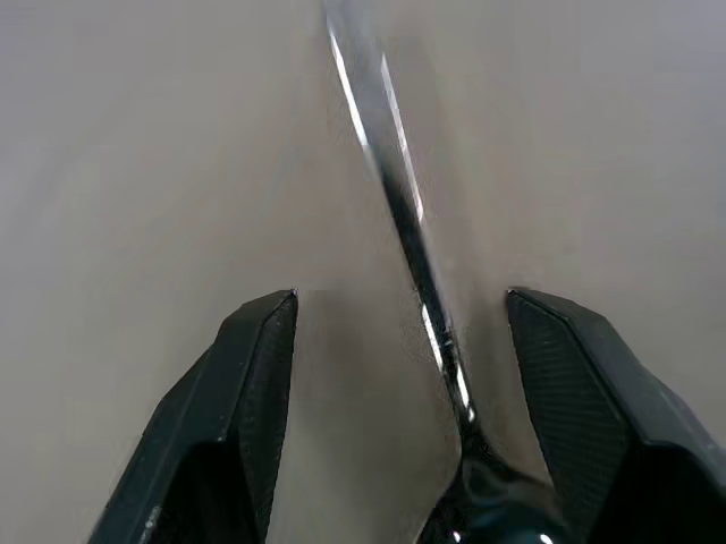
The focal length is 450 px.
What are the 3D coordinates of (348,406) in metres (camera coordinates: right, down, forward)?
(-0.005, 0.030, 0.101)

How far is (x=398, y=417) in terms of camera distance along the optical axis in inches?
3.90

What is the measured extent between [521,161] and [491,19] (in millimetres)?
35

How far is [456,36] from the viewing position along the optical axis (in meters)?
0.105

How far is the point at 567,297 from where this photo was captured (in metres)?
0.099

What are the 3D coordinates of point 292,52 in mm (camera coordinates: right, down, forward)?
(-19, -54, 107)

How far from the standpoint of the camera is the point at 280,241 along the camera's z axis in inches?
4.22

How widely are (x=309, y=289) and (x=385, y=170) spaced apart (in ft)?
0.109

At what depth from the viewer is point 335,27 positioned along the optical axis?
106 mm

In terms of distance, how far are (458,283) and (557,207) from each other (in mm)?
28

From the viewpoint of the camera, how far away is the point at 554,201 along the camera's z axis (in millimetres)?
101

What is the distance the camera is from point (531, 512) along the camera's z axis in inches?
3.42

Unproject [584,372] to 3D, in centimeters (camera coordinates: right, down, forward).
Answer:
(3.2, 1.5, 6.8)

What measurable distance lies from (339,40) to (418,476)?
10.2 centimetres

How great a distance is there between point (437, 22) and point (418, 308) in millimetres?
68

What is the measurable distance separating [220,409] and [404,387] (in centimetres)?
4.8

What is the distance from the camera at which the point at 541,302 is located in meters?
0.090

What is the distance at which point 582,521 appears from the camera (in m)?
0.070
